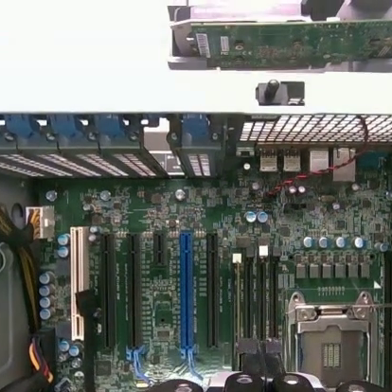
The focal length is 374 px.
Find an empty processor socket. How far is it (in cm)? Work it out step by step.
Location: (331, 346)
Edge pixels: (333, 314), (333, 387)
Size in pixels = 387 - 314 = 73 px
Actual size ≈ 5.9 cm
Depth = focal length · actual size / size in pixels = 374 · 5.9 / 73 = 30.2 cm
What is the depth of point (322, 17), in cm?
30.4
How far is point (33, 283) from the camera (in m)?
0.280
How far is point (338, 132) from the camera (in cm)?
23.7
